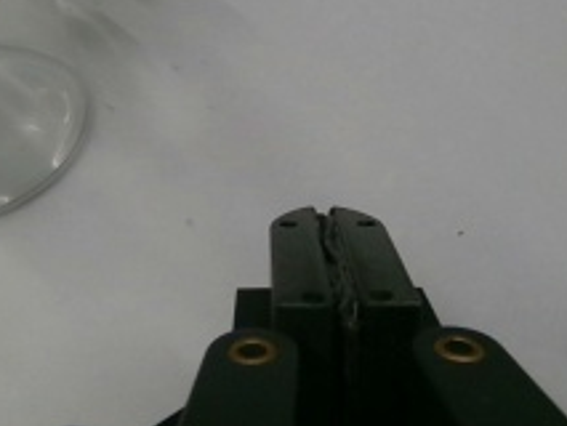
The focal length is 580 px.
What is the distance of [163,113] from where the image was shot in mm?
196

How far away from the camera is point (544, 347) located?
0.523ft

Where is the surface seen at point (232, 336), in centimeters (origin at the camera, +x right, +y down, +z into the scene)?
(-0.6, 1.6, 7.4)

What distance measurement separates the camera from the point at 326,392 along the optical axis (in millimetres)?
78

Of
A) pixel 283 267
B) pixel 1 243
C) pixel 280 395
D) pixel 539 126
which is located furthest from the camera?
pixel 539 126

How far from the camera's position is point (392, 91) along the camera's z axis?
20.1cm

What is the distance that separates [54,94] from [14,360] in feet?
0.278

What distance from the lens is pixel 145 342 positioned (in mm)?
158

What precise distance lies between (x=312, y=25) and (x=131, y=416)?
0.149 metres

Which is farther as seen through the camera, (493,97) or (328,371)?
(493,97)

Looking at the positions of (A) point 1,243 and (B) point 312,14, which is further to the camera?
(B) point 312,14

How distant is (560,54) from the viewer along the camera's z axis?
21.1 centimetres

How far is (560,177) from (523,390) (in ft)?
0.463

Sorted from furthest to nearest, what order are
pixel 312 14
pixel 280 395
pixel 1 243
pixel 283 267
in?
pixel 312 14
pixel 1 243
pixel 283 267
pixel 280 395

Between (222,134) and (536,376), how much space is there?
11.8 centimetres

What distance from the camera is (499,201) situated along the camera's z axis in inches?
7.13

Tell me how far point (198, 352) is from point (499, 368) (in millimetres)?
105

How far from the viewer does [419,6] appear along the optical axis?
222 millimetres

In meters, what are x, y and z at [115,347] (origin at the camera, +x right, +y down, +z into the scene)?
(-0.046, 0.037, 0.158)

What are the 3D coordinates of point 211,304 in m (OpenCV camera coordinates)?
(-0.020, 0.026, 0.164)

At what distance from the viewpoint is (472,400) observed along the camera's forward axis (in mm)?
61

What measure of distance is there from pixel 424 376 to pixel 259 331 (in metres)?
0.021

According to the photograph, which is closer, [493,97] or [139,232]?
[139,232]
